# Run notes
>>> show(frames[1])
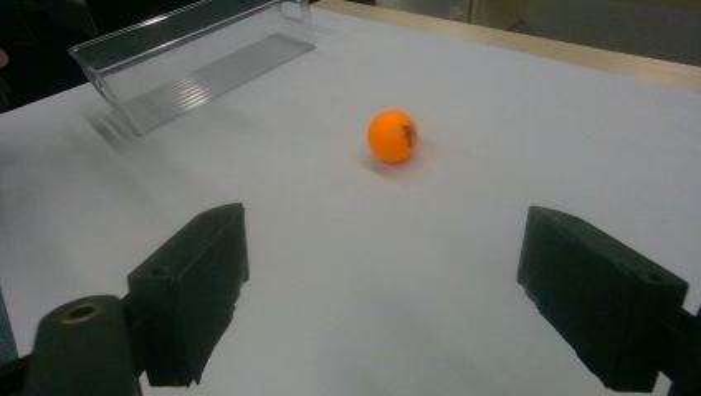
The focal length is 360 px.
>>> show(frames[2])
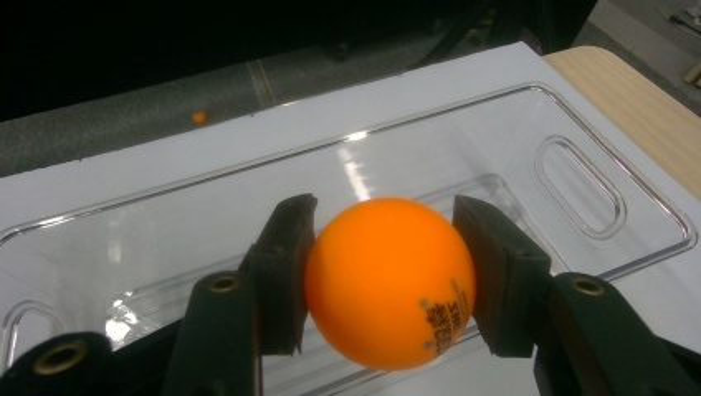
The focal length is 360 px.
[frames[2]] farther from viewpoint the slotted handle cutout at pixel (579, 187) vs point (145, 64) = point (145, 64)
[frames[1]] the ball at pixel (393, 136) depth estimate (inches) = 10.8
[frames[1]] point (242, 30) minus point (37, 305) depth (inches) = 6.3
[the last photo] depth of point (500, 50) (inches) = 12.6
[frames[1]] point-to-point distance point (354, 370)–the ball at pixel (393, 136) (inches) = 6.5
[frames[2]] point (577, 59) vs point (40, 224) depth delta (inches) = 7.7
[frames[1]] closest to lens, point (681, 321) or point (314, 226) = point (681, 321)
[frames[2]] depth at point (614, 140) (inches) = 10.1
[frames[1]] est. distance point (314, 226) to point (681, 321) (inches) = 8.5
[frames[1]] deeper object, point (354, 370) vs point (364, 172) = point (364, 172)
